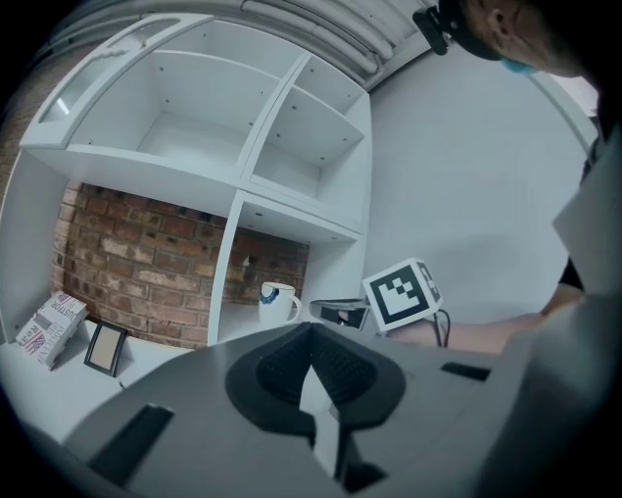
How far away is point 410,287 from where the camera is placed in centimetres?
13.9

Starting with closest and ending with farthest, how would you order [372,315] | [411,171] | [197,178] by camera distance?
[372,315], [197,178], [411,171]

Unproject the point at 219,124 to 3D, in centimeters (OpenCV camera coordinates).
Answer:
(-31.8, -43.5, 37.8)

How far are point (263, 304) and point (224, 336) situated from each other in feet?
0.330

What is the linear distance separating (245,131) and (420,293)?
2.124 feet

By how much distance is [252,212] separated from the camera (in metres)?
0.264

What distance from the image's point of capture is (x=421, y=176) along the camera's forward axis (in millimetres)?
555

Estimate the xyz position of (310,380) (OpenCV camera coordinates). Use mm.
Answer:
(-3, 399, 359)

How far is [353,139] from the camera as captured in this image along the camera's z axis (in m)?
0.408

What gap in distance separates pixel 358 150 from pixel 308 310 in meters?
0.541

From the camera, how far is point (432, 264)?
18.68 inches

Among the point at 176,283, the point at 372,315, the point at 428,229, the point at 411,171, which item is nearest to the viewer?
the point at 372,315

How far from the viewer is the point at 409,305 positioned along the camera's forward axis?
5.28 inches

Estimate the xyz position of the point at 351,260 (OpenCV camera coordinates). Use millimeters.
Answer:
(97, 27, 349)

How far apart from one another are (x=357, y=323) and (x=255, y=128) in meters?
0.365

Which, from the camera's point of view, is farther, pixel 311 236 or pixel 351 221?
pixel 311 236

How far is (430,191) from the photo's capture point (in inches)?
20.32

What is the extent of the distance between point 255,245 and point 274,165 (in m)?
0.301

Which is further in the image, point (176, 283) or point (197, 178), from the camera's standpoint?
point (176, 283)

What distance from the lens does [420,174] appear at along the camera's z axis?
0.559m

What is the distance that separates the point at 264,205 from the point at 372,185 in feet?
2.507

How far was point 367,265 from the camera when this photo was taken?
72.2 cm

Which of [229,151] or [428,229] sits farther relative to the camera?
[428,229]
